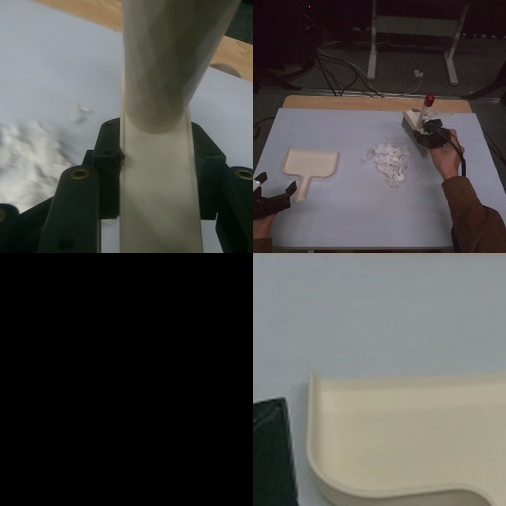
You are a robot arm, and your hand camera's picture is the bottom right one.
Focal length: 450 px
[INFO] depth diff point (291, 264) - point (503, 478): 20 centimeters
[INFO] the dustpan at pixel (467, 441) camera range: 23 centimeters
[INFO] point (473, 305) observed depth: 36 centimeters
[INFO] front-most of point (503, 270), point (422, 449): point (422, 449)
